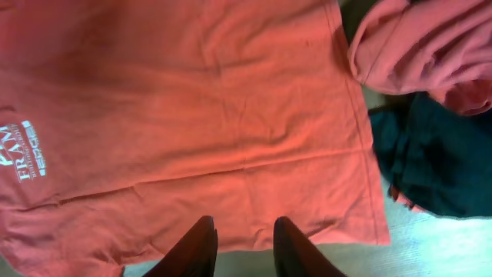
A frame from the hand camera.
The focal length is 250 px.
Operator: Measuring sideways from the cloth at <433, 142>, which edge of the frame, right or left, could a ruler reach only in the longest distance? Return JSON.
Robot: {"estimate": "left"}
Operator: If this photo were flipped vertically, which side would the cloth at <433, 142> be on, right or left? Return JSON.
Robot: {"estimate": "right"}
